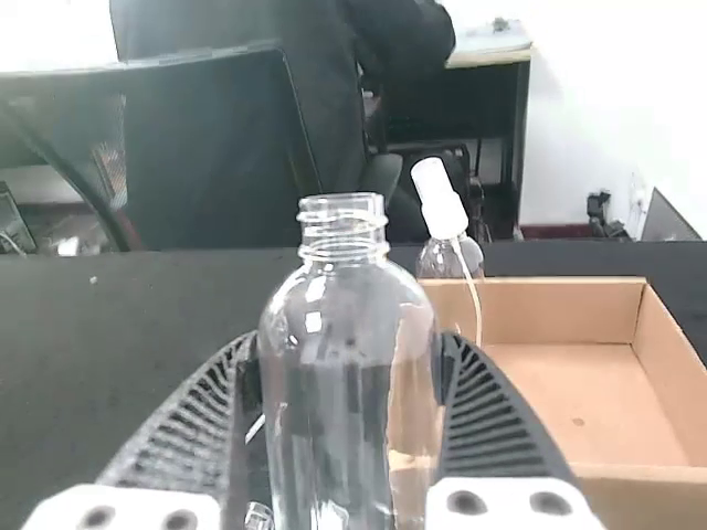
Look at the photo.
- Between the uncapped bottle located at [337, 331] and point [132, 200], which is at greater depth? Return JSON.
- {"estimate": "point [132, 200]"}
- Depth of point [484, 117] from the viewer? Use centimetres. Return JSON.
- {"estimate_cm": 170.5}
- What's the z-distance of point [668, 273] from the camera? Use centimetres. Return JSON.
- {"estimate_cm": 40.4}
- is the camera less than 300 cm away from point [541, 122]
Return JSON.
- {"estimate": true}
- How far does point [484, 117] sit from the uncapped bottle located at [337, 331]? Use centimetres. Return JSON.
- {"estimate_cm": 173.1}
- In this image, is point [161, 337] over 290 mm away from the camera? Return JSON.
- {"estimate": true}
